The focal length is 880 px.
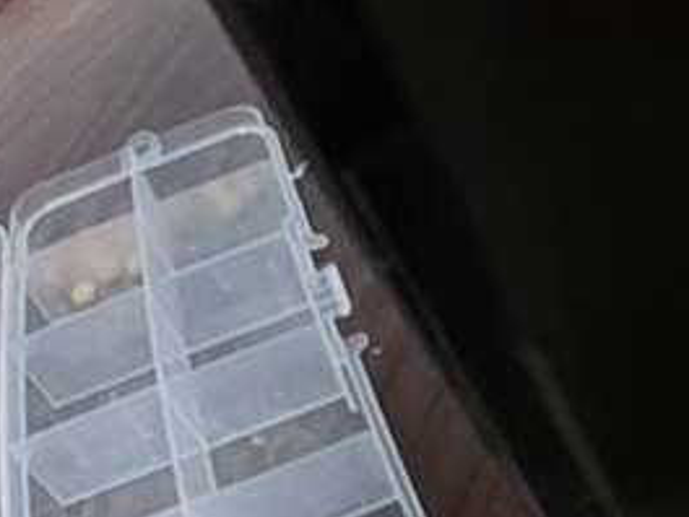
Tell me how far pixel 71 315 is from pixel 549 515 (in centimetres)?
12.9

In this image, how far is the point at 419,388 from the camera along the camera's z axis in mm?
156

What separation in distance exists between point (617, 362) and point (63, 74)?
0.29 metres

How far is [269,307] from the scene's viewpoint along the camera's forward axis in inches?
6.47

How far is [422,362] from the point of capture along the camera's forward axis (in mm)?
160

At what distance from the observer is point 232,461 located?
154mm

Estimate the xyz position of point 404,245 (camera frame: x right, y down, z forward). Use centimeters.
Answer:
(0.4, -0.1, 6.2)

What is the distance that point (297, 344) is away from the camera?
0.15 meters

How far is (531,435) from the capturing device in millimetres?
70

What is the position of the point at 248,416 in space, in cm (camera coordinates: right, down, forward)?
(-1.8, 2.8, 15.5)

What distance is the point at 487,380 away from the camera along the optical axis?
68 mm

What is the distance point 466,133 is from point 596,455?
16 mm

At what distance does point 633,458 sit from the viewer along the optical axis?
31 millimetres

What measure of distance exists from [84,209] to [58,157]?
6.0 cm

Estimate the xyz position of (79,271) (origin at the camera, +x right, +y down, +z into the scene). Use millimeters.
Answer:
(-57, 3, 184)

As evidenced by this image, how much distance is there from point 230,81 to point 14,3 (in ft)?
0.53

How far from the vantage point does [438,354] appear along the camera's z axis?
6.9cm
